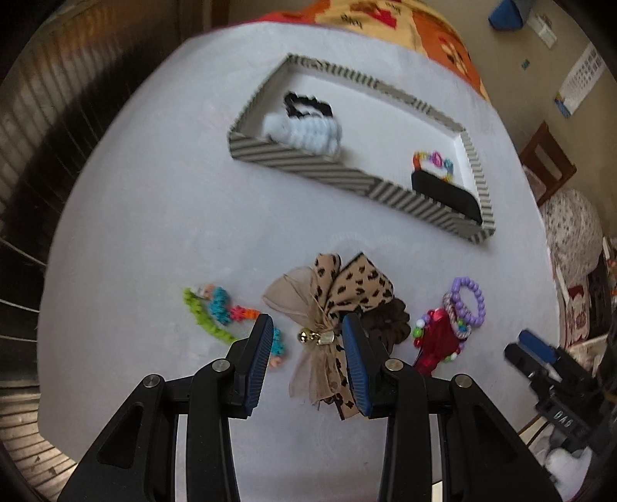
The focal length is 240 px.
Query: Does the camera see the leopard-print bow at (x=339, y=293) at a greater distance than the point at (x=395, y=173)? Yes or no?
Result: no
Query: What's the distance to the point at (x=136, y=262) from the camera position (metres)? Just the number.
Result: 0.170
Query: What depth does the camera see the dark brown scrunchie at (x=389, y=320) at (metres)? Just the number.
Result: 0.185
Query: Give me the range from the camera to the point at (x=455, y=235). Use metres. Just the number.
Result: 0.261
Query: Camera-wise, the point at (x=175, y=400) or the point at (x=176, y=208), which is closer?
Result: point at (x=175, y=400)
